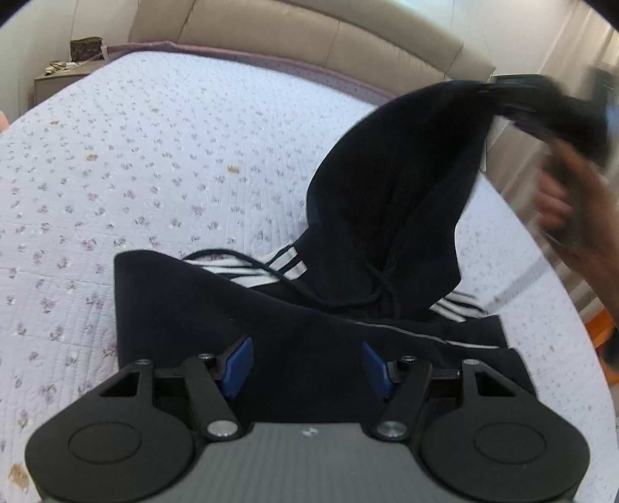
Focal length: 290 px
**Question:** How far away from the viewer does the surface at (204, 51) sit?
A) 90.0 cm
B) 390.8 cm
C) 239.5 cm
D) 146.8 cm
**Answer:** A) 90.0 cm

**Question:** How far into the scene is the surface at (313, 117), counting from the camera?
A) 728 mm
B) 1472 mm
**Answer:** A) 728 mm

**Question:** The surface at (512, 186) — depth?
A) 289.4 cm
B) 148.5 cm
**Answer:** B) 148.5 cm

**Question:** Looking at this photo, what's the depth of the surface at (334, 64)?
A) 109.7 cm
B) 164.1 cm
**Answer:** A) 109.7 cm

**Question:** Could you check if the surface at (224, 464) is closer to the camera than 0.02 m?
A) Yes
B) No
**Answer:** B) No

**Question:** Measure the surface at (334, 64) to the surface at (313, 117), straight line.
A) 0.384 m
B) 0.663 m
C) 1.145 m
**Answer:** B) 0.663 m

